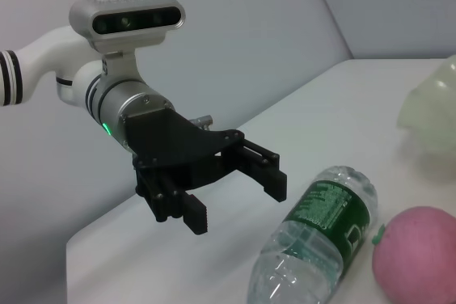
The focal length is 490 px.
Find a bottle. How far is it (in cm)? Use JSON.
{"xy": [301, 264], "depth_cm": 35.8}
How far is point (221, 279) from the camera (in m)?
0.476
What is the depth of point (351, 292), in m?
0.373
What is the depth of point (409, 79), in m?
0.690
